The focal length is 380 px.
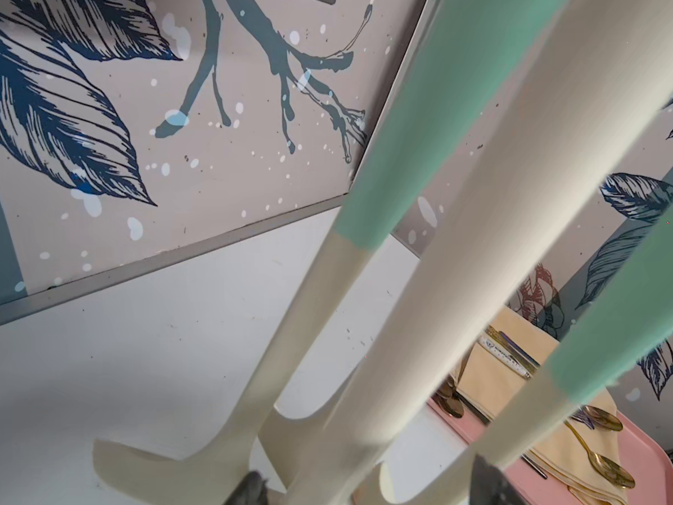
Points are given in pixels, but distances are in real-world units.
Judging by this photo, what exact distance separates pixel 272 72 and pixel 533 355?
56.0cm

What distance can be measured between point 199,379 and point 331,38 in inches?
18.26

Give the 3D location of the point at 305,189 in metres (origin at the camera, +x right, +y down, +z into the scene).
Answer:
(-0.053, -0.107, 0.711)

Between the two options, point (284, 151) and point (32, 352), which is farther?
point (284, 151)

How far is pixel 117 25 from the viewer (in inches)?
14.24

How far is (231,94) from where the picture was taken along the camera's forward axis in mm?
493

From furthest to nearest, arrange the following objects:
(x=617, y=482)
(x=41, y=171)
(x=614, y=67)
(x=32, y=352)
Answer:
(x=617, y=482)
(x=41, y=171)
(x=32, y=352)
(x=614, y=67)

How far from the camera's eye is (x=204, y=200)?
544mm

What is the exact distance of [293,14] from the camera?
49.2 cm

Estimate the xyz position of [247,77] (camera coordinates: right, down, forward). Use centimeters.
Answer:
(-10.9, -20.4, 49.7)

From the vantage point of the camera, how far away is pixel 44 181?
0.39 metres

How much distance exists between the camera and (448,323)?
75mm

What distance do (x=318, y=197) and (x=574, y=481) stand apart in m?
0.59

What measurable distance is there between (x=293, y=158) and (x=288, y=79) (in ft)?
0.42

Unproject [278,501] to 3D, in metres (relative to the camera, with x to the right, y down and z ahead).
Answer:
(-0.021, 0.086, 0.139)

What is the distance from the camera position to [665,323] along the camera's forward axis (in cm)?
7.4

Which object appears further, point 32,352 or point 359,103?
point 359,103

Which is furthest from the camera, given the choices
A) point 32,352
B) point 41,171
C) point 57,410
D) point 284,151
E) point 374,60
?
point 374,60

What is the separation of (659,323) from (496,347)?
1.777 feet

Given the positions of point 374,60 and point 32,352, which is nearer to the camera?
point 32,352

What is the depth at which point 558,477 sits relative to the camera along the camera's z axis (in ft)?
1.42

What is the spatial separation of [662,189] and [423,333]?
25.16 inches

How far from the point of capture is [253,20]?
1.498 ft
